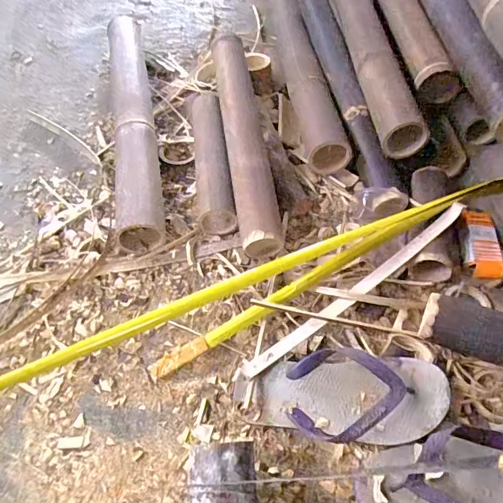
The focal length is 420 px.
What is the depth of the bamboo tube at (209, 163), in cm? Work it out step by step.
Edge pixels: (202, 92), (219, 235)
Physical span: about 26.0 cm
Span in the image = sqrt((219 - 202)^2 + (235 - 92)^2) = 144 px
Distance = focal length * physical span / span in the image = 420 * 26.0 / 144 = 75.8 cm
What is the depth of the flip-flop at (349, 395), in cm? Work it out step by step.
Edge pixels: (252, 387), (449, 406)
Physical span: about 24.5 cm
Span in the image = sqrt((449 - 252)^2 + (406 - 387)^2) = 198 px
Distance = focal length * physical span / span in the image = 420 * 24.5 / 198 = 52.0 cm
